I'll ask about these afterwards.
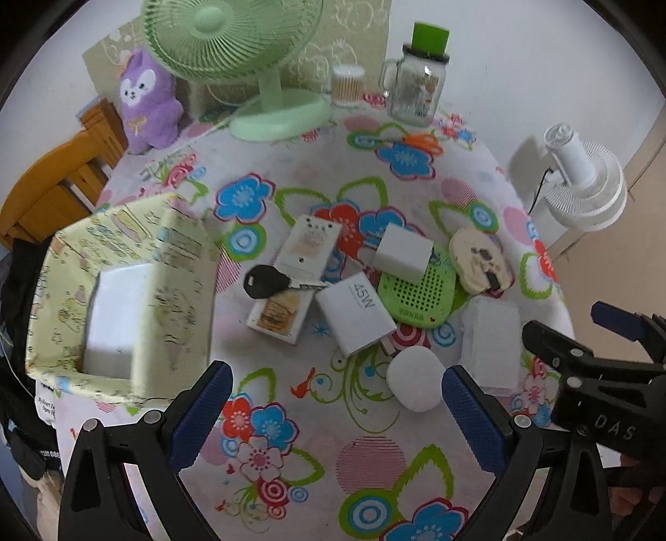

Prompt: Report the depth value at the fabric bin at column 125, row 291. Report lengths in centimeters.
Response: 22.0

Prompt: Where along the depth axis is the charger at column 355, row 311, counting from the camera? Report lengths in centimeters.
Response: 20.1

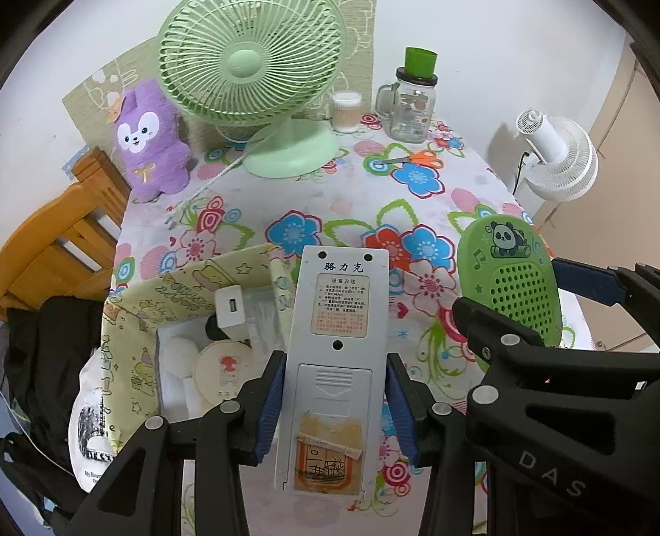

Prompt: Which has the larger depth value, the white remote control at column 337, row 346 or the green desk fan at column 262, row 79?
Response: green desk fan

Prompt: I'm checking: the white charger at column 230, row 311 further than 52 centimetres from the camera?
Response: Nope.

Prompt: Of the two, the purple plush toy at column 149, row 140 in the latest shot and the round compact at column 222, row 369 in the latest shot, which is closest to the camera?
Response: round compact

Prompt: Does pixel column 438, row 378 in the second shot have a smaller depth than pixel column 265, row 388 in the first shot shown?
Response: Nope.

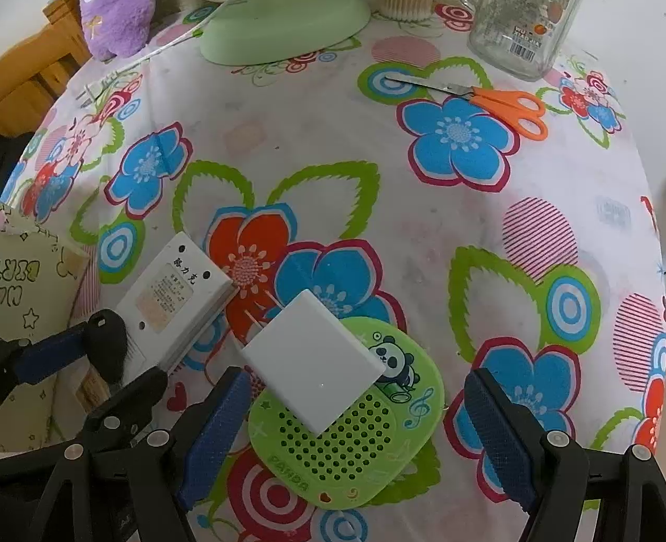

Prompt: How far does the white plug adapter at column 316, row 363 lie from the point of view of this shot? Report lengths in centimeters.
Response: 11.9

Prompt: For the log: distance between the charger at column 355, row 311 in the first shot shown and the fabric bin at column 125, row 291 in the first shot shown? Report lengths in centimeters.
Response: 25.7

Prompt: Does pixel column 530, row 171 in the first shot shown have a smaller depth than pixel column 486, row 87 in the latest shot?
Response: Nope.

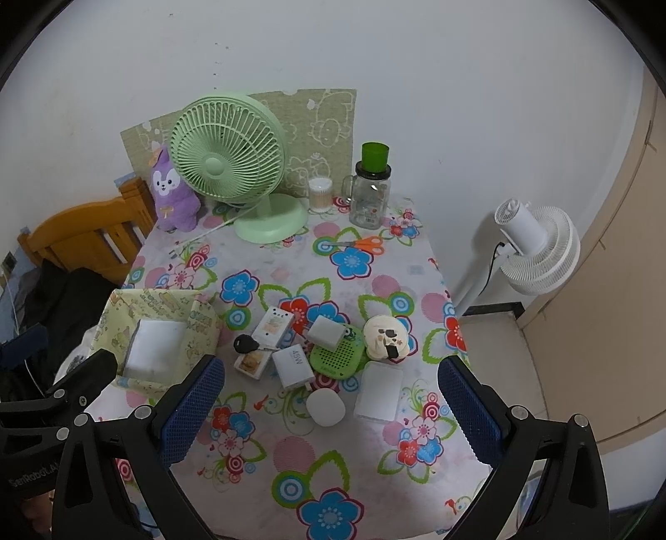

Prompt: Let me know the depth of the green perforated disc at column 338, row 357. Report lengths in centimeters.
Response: 37.4

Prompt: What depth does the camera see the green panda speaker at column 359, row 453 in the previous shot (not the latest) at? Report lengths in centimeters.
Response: 12.8

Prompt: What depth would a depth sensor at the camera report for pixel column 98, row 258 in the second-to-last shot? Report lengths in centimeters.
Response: 18.7

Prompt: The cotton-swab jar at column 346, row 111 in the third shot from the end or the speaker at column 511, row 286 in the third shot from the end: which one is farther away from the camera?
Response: cotton-swab jar

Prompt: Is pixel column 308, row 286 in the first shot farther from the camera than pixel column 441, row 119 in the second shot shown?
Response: Nope.

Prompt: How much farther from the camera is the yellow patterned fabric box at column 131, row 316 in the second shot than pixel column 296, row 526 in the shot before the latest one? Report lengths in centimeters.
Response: 9.9

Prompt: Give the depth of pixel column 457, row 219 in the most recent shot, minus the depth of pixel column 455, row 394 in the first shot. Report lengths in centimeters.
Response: 63.3

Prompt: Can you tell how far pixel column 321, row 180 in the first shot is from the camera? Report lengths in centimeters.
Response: 29.1

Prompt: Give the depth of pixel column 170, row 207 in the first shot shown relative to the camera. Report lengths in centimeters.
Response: 15.2

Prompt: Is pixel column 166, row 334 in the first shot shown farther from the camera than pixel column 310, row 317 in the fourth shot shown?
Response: Nope.

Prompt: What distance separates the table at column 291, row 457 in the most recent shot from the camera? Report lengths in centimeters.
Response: 28.8

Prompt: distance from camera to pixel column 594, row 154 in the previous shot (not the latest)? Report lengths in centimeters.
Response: 17.7

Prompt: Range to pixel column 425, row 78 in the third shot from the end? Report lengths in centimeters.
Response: 33.0

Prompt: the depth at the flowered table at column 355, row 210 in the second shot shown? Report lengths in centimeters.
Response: 36.1

